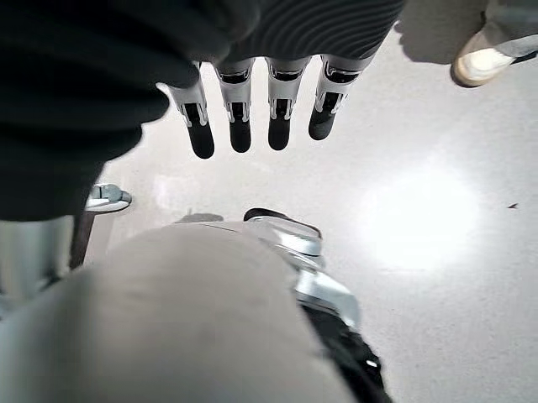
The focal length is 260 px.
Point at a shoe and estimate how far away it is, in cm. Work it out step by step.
Position in the image: (479, 63)
Edges: (462, 50), (494, 77)
Apparent size = sqrt((494 - 462)^2 + (77 - 50)^2) = 42 px
Actual size ≈ 8.8 cm
Distance = focal length * actual size / apparent size = 260 * 8.8 / 42 = 54.5 cm
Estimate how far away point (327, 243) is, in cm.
60.0
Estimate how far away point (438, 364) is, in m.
0.517
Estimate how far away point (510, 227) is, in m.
0.511
